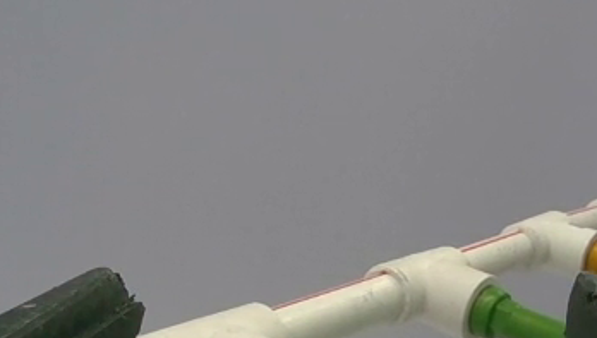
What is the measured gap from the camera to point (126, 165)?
28.37 inches

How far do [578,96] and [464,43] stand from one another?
8.33 inches

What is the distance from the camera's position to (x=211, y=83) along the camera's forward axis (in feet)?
2.424

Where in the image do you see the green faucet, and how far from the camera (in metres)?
[527, 326], 0.355 metres

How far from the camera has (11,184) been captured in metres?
0.682

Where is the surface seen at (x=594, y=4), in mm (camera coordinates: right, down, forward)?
(384, -213, 940)

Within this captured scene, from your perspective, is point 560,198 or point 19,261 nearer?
point 19,261

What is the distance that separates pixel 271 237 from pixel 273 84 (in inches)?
6.45

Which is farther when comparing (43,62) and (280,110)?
(280,110)

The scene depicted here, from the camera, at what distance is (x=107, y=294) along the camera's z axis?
136 mm

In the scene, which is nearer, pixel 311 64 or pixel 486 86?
pixel 311 64

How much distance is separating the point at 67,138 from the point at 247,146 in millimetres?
174

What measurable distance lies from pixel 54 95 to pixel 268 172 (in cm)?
22.3

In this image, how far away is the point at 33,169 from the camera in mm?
686

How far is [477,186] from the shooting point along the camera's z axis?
91.8cm

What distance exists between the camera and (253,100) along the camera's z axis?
2.497ft

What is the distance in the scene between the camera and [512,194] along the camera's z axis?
3.106 ft

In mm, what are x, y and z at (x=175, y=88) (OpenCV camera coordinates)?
(-114, -76, 724)
